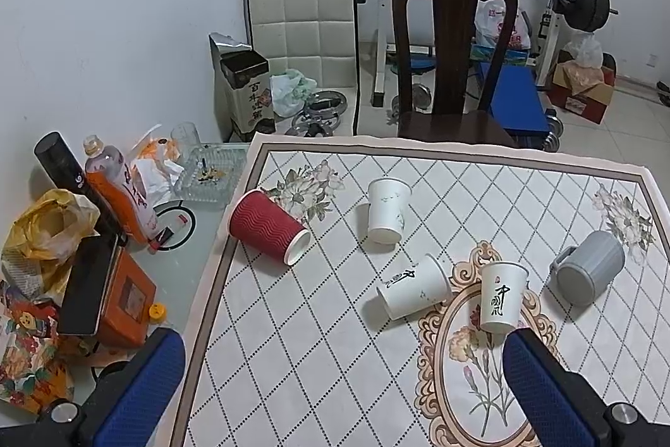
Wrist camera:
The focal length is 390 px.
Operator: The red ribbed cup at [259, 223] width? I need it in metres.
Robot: approximately 0.067 metres
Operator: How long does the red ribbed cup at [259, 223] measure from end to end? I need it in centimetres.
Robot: approximately 13.1 centimetres
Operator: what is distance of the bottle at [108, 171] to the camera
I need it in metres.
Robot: approximately 0.509 metres
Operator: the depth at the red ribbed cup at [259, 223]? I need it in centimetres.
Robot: approximately 56.8 centimetres
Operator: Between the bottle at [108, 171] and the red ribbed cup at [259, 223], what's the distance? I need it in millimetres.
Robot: approximately 250 millimetres
